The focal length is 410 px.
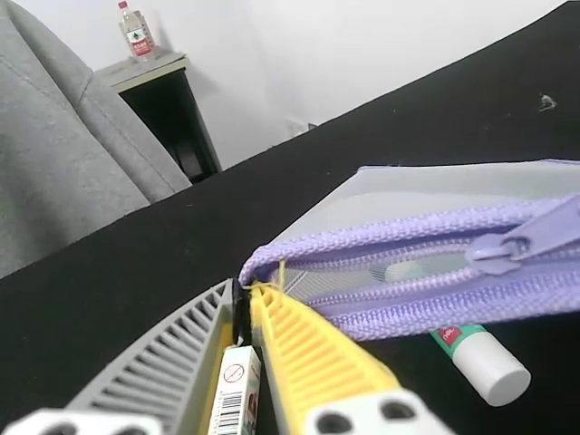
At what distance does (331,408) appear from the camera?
7.5 centimetres

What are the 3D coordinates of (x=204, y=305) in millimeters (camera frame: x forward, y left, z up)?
(125, 23, -29)

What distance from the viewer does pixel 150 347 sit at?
0.101m

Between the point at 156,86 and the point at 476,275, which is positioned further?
the point at 156,86

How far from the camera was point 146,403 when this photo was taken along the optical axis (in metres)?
0.083

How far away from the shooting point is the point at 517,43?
0.422 m

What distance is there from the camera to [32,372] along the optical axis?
0.881 ft

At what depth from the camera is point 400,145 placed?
36.0 cm

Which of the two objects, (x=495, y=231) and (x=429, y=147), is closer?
(x=495, y=231)

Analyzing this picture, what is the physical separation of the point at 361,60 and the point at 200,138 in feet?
2.078

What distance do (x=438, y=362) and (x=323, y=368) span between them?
12.1 centimetres

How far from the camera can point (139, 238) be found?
0.371 meters

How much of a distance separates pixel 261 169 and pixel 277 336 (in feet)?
1.028

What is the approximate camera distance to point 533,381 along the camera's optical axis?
171 mm

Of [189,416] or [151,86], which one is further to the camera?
[151,86]

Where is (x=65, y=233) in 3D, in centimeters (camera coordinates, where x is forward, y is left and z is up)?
(49.2, 25.4, -2.6)

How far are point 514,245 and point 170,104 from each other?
129.6 cm
